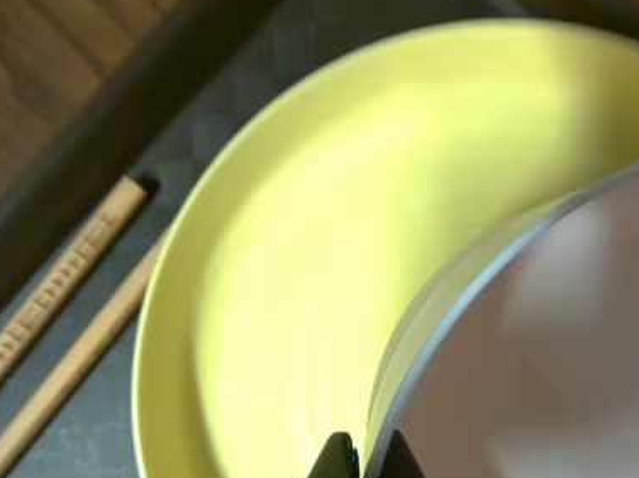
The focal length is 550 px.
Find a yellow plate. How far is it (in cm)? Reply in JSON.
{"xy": [478, 116], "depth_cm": 15.1}
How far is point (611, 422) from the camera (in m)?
0.148
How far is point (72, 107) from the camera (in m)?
0.160
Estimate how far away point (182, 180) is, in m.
0.158
